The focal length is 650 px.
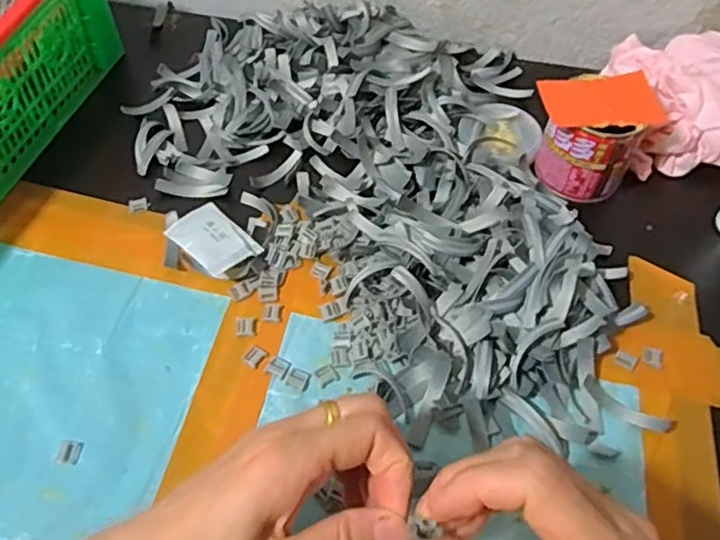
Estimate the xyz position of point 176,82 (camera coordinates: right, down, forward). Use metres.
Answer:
(-0.162, -0.166, 0.551)

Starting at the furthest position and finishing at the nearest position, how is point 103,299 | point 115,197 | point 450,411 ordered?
point 115,197 → point 103,299 → point 450,411

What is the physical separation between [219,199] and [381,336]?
169 millimetres

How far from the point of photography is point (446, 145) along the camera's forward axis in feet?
1.62

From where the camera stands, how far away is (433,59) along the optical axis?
0.53m

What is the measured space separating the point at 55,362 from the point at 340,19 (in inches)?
13.69

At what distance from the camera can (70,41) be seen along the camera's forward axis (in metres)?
0.52

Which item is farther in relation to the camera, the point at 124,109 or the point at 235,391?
the point at 124,109

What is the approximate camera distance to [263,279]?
0.44 m

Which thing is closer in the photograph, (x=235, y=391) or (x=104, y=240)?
(x=235, y=391)

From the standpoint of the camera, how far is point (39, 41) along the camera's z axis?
0.48 metres

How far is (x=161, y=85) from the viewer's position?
55.0 centimetres

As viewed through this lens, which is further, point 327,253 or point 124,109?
point 124,109

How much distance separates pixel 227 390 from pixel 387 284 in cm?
12.3

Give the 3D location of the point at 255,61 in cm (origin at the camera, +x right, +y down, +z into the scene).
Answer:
(-9.5, -18.9, 56.6)

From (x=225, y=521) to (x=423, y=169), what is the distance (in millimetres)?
316

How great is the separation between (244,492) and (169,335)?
19.1 centimetres

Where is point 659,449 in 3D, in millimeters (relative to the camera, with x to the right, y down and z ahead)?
(172, 102, 390)

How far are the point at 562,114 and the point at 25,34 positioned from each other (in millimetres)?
394

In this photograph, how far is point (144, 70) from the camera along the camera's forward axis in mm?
576

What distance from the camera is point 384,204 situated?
0.47 m

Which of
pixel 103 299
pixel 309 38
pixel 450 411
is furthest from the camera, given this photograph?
pixel 309 38

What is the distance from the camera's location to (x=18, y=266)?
445mm
